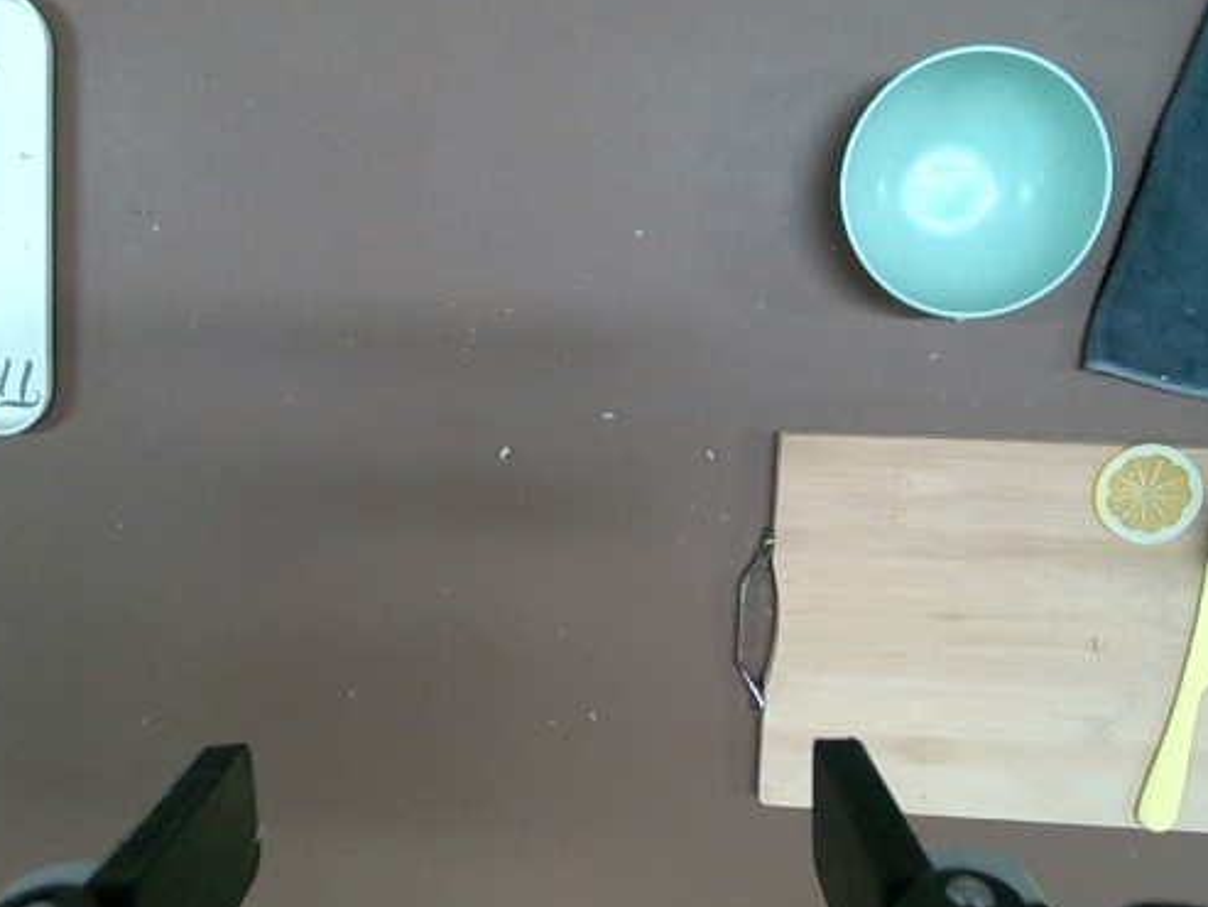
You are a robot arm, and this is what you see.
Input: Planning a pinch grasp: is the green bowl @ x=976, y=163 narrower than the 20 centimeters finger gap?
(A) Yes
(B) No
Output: A
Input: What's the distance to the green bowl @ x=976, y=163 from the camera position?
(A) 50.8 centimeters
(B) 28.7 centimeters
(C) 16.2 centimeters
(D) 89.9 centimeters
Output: A
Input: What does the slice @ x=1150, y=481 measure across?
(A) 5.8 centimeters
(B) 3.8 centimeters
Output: A
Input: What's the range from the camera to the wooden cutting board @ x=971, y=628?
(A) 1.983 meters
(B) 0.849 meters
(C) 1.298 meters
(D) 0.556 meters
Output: D
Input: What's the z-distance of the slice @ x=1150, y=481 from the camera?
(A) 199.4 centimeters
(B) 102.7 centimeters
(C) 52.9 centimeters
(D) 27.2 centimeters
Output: C
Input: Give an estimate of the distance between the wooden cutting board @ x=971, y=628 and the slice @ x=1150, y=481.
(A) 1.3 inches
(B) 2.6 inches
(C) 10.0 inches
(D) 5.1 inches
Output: D
